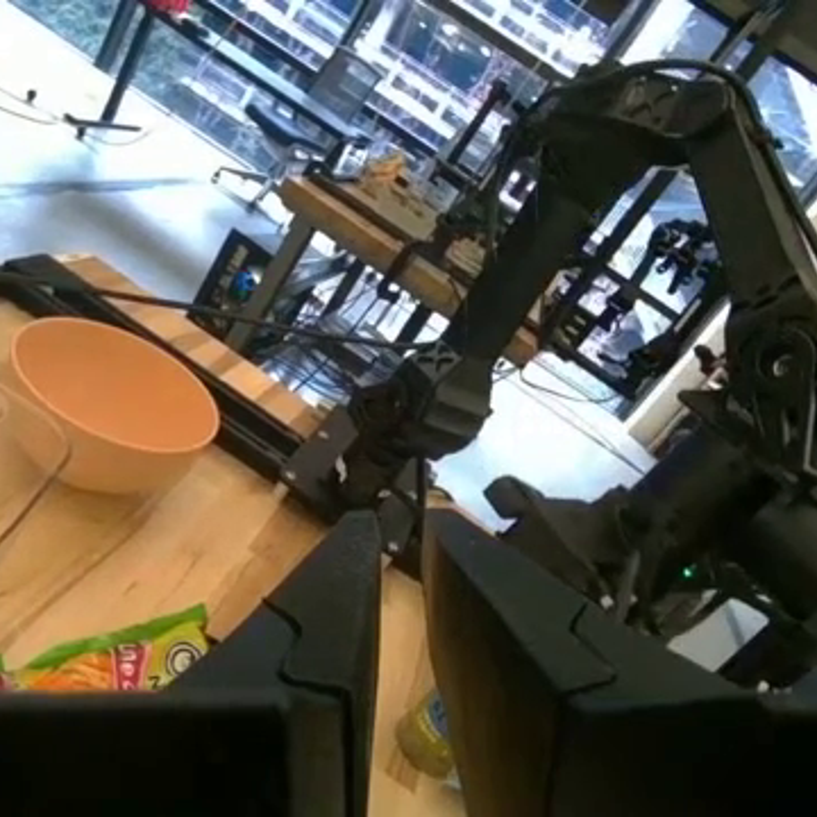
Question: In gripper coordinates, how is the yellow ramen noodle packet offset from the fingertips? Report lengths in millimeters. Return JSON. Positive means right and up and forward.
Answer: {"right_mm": -113, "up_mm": -183, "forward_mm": 208}

